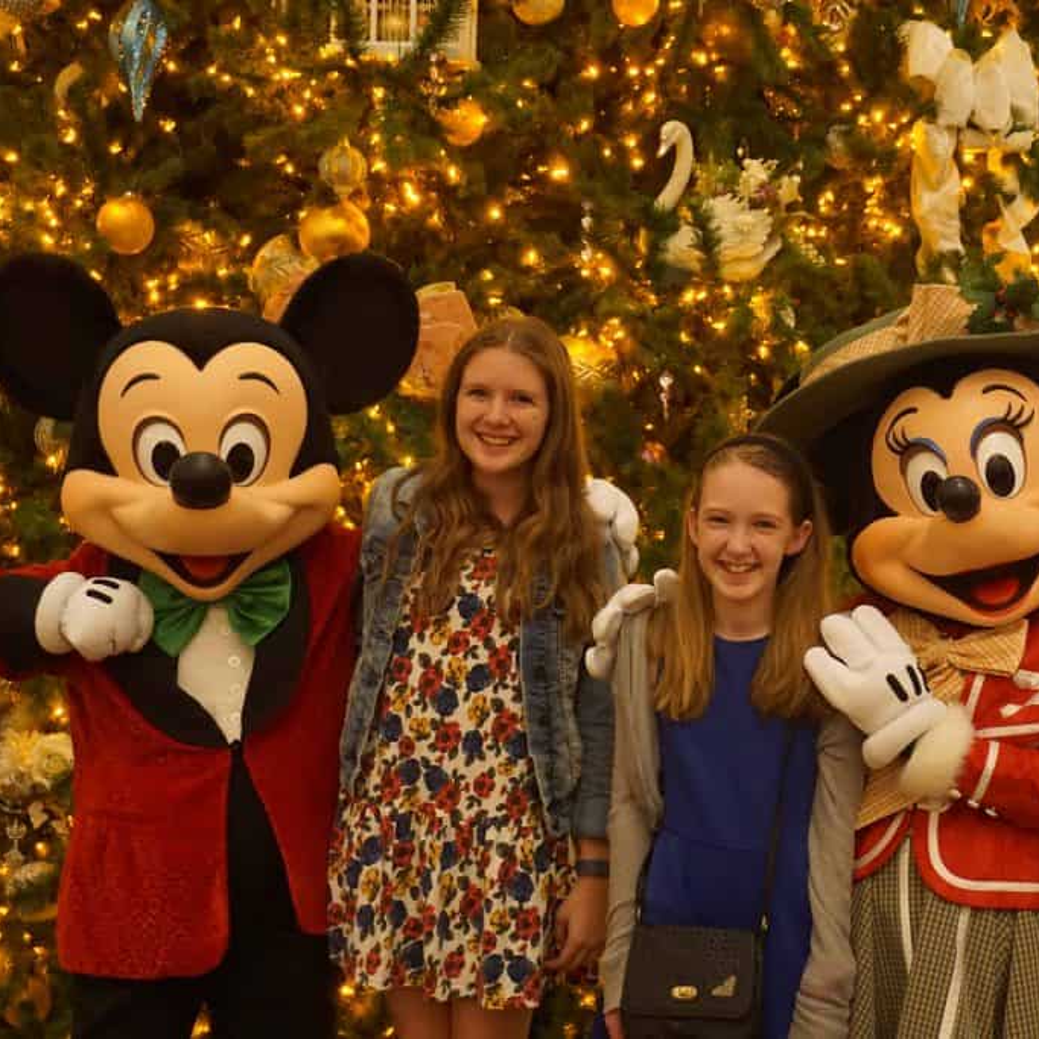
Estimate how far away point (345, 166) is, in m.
2.830
